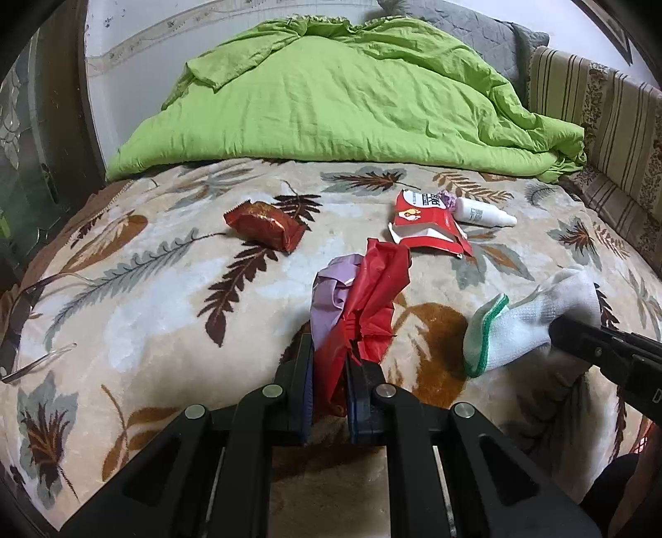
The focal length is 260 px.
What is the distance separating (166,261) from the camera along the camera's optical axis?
0.701ft

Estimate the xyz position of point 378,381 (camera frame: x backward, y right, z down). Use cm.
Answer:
(-8.4, 1.8, 3.8)

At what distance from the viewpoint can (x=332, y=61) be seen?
0.437 meters

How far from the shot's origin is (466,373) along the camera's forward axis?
130 mm

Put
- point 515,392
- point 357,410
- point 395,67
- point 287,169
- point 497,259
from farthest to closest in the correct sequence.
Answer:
point 395,67
point 287,169
point 497,259
point 515,392
point 357,410

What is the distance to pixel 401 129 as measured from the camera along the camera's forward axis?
45.3 centimetres

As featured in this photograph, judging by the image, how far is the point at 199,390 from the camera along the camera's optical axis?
0.122 metres

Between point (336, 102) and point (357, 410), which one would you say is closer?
point (357, 410)

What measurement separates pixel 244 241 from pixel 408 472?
228 mm

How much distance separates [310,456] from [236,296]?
125mm

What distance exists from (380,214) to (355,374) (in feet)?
0.751

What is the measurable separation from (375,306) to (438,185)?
0.342 m

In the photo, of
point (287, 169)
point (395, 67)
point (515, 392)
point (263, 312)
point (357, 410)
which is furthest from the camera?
point (395, 67)

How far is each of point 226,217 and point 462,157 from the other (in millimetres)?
449

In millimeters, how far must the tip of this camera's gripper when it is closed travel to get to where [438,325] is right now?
84

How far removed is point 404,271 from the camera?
10.5cm

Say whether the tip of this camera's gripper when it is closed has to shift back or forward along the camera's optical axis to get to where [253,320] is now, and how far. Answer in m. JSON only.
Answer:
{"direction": "forward", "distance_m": 0.036}

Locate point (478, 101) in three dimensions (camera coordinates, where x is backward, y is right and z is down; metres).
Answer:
(-0.462, 0.391, -0.458)

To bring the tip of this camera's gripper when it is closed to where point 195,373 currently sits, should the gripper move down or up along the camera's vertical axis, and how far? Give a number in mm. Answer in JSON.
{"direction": "down", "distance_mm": 24}

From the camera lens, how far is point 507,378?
124mm

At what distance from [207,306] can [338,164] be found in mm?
360

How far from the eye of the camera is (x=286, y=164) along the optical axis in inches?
16.70

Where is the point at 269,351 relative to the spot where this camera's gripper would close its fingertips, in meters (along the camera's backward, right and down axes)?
(-0.017, -0.037, 0.012)

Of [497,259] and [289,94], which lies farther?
[289,94]

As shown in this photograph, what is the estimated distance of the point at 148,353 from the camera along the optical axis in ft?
0.442

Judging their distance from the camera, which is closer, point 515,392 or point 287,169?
point 515,392

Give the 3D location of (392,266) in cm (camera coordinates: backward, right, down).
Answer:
(-10.3, 2.6, -0.4)
